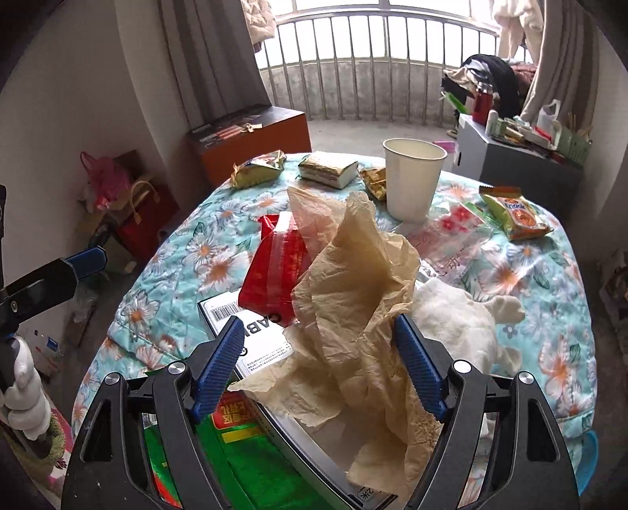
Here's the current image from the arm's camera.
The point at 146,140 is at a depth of 82 cm.
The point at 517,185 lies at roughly 68 cm from the camera.
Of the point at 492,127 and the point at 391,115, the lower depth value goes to the point at 492,127.
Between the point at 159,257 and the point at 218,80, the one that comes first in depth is the point at 159,257.
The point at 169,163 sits 96 cm from the camera.
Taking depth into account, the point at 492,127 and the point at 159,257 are 106 cm apart.
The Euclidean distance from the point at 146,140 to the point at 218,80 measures 48 cm.
